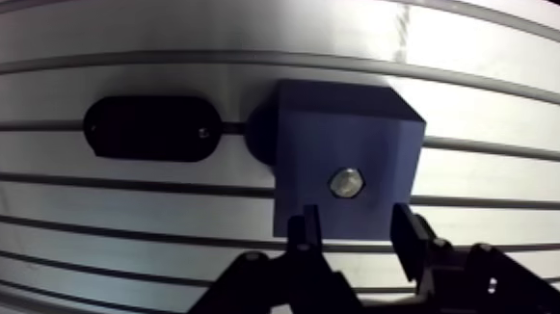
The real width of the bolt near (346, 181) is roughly 1.8cm.
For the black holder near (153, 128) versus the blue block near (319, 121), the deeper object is the black holder.
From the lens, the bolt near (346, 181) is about 19.1cm away.
